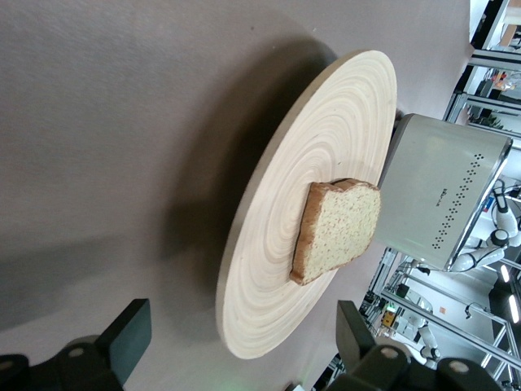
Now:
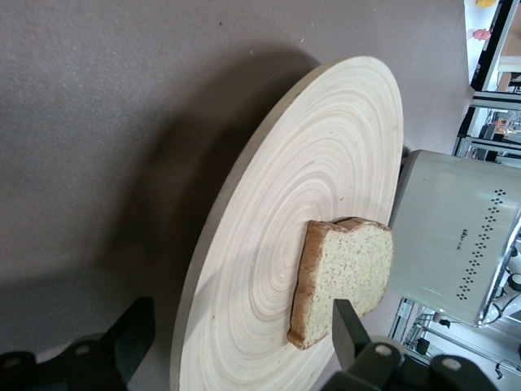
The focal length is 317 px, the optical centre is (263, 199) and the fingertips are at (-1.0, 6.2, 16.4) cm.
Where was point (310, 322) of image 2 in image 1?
[309, 265]
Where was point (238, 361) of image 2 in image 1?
[254, 292]
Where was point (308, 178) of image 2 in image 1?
[313, 148]
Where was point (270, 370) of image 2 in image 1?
[276, 300]
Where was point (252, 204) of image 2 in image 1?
[272, 173]
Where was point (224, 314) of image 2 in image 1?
[247, 256]
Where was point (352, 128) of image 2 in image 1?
[352, 104]
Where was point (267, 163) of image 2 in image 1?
[285, 142]
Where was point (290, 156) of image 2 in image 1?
[301, 133]
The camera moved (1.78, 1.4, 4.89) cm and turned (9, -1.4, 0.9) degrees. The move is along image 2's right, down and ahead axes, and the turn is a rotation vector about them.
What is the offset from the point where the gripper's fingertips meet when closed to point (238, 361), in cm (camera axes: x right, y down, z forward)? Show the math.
In image 1: (254, 292)
Lens distortion: small
With the camera's turn undone = (254, 292) rotated by (-9, 1.4, -0.9) degrees = (263, 349)
Disparity in x = 263 - 238 = 25 px
Pixels from centre = 263 - 263 = 0 px
Depth = (focal length * move right - pixels from centre * move ahead) / disparity = (317 * 1.78 - 0 * 4.89) / 25 = (564.26 - 0) / 25 = 564.26 / 25 = 22.6 cm
Right of the camera ≈ -1.7 cm
Down from the camera ≈ 11.7 cm
From the fingertips = (right, down, depth) - fingertips = (-1.7, 11.7, 22.6) - (-1.0, 6.2, 16.4) = (-0.7, 5.5, 6.2) cm
Would the fingertips close on that exact spot? no
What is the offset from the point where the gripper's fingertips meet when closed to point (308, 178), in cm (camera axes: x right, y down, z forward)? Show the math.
In image 1: (313, 148)
Lens distortion: small
With the camera's turn undone = (313, 148) rotated by (-9, 1.4, -0.9) degrees = (320, 197)
Disparity in y = 197 - 178 = 19 px
Pixels from centre = 197 - 199 = -2 px
Depth = (focal length * move down - pixels from centre * move ahead) / disparity = (317 * 1.4 - (-2) * 4.89) / 19 = (443.8 - (-9.78)) / 19 = 453.58 / 19 = 23.9 cm
Right of the camera = (x - centre x) * depth / focal length = (308 - 263) * 23.9 / 317 = 3.4 cm
Down from the camera = (y - centre y) * depth / focal length = (178 - 199) * 23.9 / 317 = -1.6 cm
From the fingertips = (right, down, depth) - fingertips = (3.4, -1.6, 23.9) - (-1.0, 6.2, 16.4) = (4.4, -7.8, 7.5) cm
Would the fingertips close on that exact spot? no
